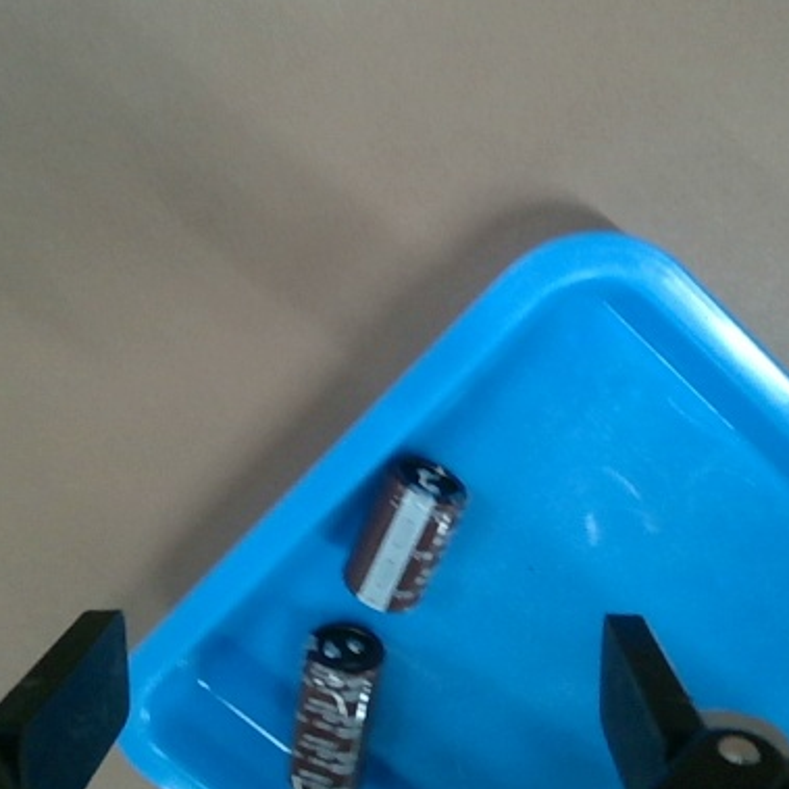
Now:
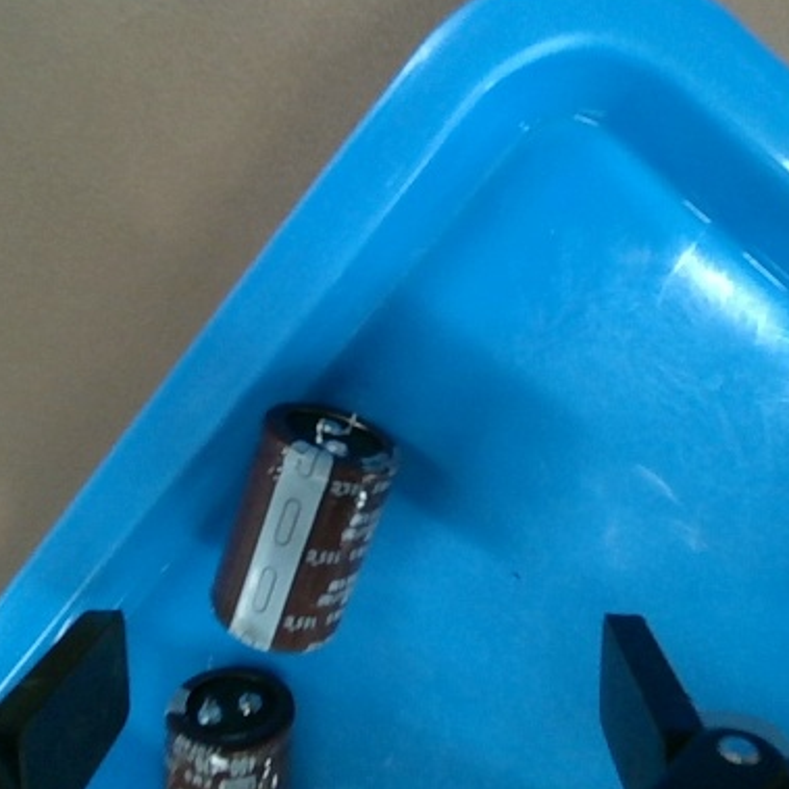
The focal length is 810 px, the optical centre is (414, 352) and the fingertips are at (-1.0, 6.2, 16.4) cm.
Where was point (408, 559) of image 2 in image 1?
[464, 556]
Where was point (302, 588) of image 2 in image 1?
[408, 573]
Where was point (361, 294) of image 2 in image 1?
[454, 401]
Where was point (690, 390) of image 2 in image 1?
[647, 459]
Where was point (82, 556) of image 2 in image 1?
[264, 551]
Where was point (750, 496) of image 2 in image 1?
[681, 526]
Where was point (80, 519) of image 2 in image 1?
[271, 528]
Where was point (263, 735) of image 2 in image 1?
[368, 665]
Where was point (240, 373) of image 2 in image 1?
[384, 446]
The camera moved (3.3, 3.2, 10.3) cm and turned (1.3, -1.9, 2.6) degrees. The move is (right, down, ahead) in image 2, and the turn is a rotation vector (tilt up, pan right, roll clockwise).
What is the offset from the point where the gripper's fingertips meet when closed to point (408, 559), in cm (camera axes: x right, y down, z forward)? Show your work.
Match in image 1: (464, 556)
Lens distortion: small
Corrected for the turn = (464, 556) rotated by (-1.3, 1.9, -2.6) degrees = (501, 573)
Parallax in x = 501 − 408 = 93 px
Pixels from centre = 501 − 414 = 87 px
Depth = (focal length × move right − pixels from centre × move ahead) ÷ parallax = (810 × 3.3 − 87 × 10.3) ÷ 93 = (2673 − 896.1) ÷ 93 = 1776.9 ÷ 93 = 19.1 cm
Right of the camera = (x − centre x) × depth ÷ focal length = (408 − 414) × 19.1 ÷ 810 = -0.1 cm
Down from the camera = (y − centre y) × depth ÷ focal length = (559 − 352) × 19.1 ÷ 810 = 4.9 cm
From the fingertips = (right, down, depth) − fingertips = (-0.1, 4.9, 19.1) − (-1.0, 6.2, 16.4) = (0.9, -1.3, 2.7) cm
Between the fingers? no
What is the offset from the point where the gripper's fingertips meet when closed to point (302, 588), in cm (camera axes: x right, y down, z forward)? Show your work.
Match in image 1: (408, 573)
Lens distortion: small
Corrected for the turn = (408, 573) rotated by (-1.3, 1.9, -2.6) degrees = (445, 592)
Parallax in x = 445 − 302 = 143 px
Pixels from centre = 445 − 414 = 31 px
Depth = (focal length × move right − pixels from centre × move ahead) ÷ parallax = (810 × 3.3 − 31 × 10.3) ÷ 143 = (2673 − 319.3) ÷ 143 = 2353.7 ÷ 143 = 16.5 cm
Right of the camera = (x − centre x) × depth ÷ focal length = (302 − 414) × 16.5 ÷ 810 = -2.3 cm
Down from the camera = (y − centre y) × depth ÷ focal length = (588 − 352) × 16.5 ÷ 810 = 4.8 cm
From the fingertips = (right, down, depth) − fingertips = (-2.3, 4.8, 16.5) − (-1.0, 6.2, 16.4) = (-1.3, -1.4, 0.1) cm
Between the fingers? maybe
